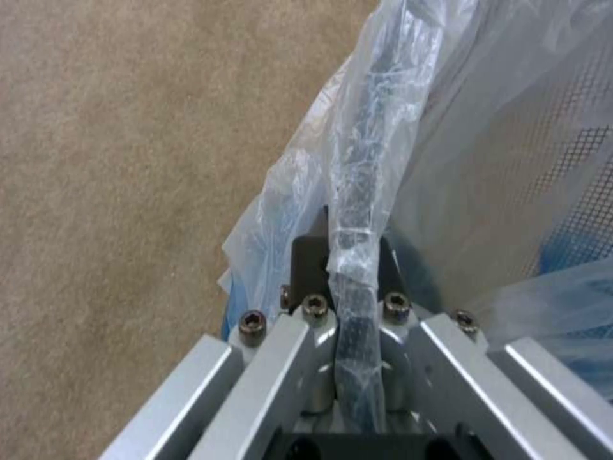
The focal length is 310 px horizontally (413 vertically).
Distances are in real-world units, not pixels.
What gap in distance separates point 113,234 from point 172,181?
8.6 cm

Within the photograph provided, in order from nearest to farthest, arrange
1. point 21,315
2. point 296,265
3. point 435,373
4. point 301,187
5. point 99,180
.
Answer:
point 435,373 → point 296,265 → point 301,187 → point 21,315 → point 99,180

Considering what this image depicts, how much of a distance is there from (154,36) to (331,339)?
527 mm

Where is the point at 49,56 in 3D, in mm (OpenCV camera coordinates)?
(-369, -190, 441)

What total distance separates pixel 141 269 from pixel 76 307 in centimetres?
7.3

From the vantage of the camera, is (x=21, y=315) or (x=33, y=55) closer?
(x=21, y=315)

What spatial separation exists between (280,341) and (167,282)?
337mm

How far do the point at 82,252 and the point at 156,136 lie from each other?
0.484 ft

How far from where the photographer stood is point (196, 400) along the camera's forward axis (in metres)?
0.069

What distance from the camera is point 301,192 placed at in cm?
15.7

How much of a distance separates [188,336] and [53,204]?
0.690ft

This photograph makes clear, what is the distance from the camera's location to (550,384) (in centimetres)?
7.0

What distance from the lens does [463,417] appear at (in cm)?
7.3

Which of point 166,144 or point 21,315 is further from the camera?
point 166,144

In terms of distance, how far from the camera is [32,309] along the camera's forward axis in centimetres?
34.3

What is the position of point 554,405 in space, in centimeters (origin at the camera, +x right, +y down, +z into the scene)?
(5.4, 2.8, 6.8)

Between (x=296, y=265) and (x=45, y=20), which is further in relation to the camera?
(x=45, y=20)

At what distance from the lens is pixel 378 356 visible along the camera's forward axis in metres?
0.097

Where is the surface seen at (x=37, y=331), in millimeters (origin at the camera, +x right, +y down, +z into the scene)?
(-295, 80, 337)

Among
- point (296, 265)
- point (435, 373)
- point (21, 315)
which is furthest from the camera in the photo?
point (21, 315)

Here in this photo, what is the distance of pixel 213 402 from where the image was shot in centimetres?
7.5

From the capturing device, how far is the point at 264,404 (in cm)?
6.7

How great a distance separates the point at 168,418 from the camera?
0.064 metres
